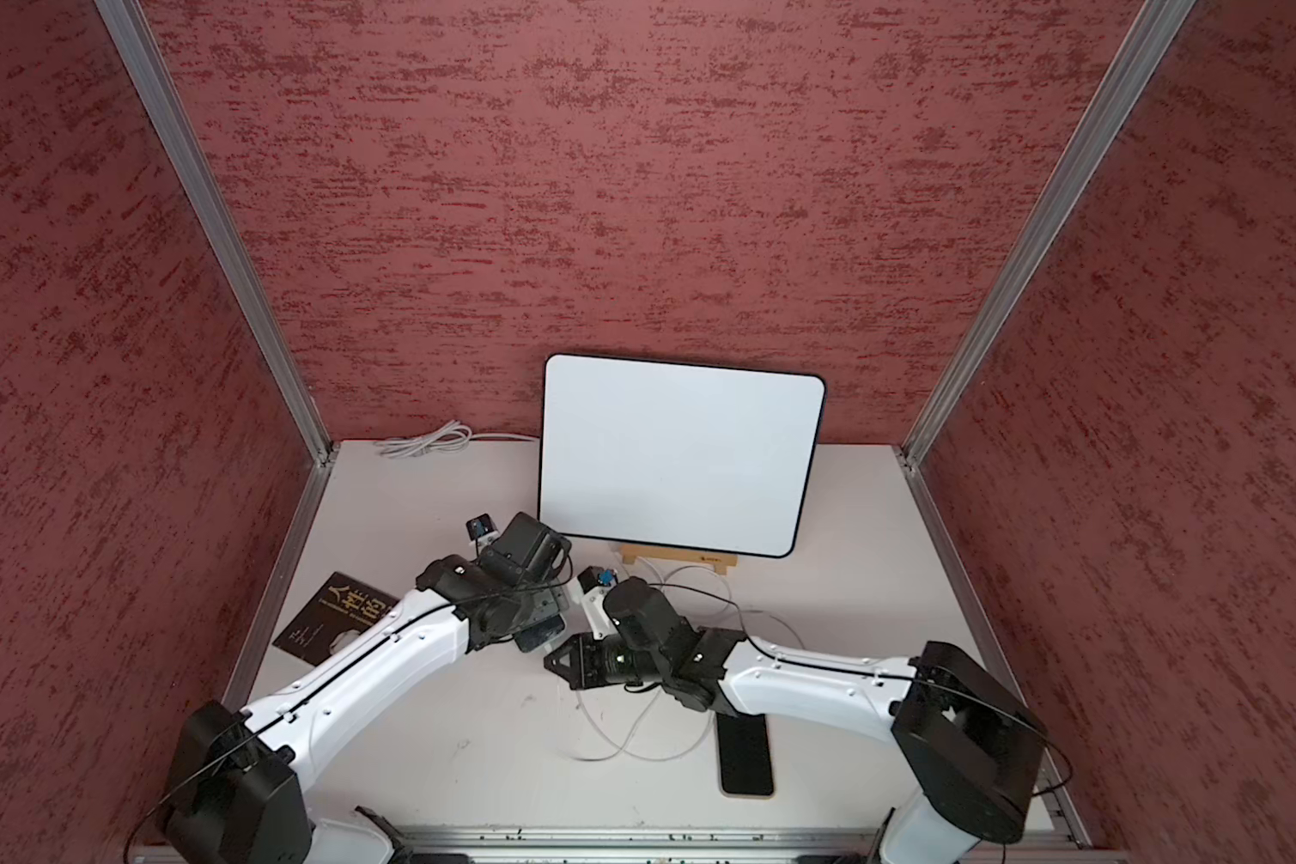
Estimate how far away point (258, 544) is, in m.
1.057
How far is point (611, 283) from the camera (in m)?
0.995
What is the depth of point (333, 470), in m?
1.203
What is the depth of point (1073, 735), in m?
0.859
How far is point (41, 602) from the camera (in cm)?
63.4
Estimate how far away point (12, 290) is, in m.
0.604
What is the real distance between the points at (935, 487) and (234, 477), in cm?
125.6
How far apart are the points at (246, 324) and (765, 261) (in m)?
0.841
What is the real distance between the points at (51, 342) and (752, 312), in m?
0.929
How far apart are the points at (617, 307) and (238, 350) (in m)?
0.611
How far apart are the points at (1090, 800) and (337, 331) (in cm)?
132.5
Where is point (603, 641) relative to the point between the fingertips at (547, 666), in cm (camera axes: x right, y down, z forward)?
7.2, -4.8, -6.9
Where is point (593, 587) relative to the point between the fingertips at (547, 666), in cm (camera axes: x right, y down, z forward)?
6.0, -11.1, -5.3
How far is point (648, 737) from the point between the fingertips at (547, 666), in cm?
18.7
